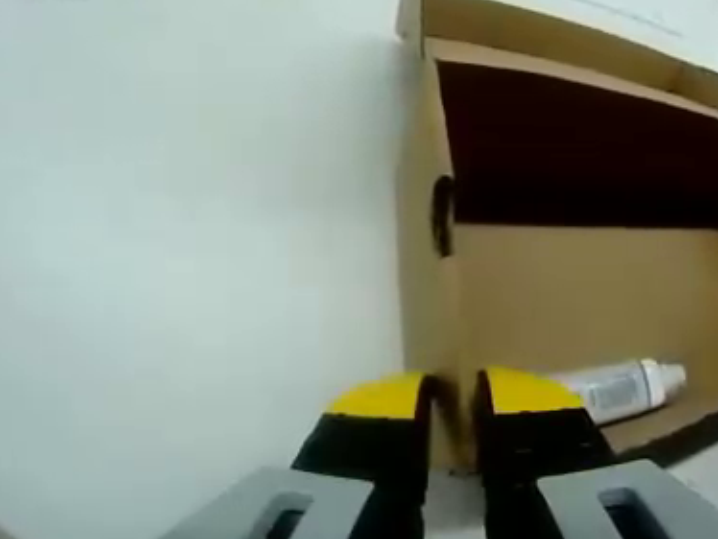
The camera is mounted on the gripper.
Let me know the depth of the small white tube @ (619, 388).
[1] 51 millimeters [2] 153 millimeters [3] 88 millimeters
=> [2]
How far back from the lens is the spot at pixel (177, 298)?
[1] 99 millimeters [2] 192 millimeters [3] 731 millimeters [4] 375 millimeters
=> [2]
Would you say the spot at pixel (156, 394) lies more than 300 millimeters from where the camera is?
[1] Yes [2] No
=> [2]
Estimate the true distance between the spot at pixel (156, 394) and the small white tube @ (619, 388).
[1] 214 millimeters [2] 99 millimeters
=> [1]
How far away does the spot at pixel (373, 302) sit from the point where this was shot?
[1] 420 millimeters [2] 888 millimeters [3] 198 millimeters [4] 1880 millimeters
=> [3]
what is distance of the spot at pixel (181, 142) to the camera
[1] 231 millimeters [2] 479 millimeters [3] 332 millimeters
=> [1]
